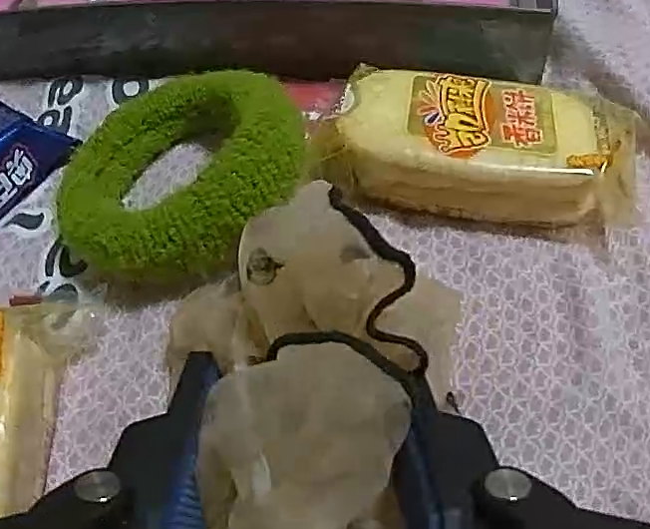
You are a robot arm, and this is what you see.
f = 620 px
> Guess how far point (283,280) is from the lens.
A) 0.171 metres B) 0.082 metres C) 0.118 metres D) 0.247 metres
C)
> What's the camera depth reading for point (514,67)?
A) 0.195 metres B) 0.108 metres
A)
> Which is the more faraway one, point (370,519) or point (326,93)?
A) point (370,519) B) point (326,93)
B)
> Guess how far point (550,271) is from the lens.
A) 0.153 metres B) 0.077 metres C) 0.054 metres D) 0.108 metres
A)
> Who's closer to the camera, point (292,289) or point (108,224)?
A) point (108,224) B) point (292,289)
B)
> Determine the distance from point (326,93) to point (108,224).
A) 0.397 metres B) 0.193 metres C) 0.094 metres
C)
